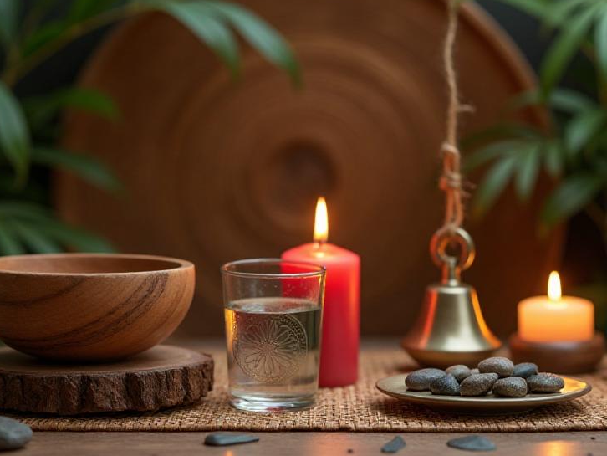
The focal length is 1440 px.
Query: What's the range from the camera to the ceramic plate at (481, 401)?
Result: About 102 cm
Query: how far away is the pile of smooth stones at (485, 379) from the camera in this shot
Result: About 104 cm
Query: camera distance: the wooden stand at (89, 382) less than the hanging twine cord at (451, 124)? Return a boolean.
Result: True
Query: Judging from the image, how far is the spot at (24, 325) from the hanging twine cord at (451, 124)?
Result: About 42 cm
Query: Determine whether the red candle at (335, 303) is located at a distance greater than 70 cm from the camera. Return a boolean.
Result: True
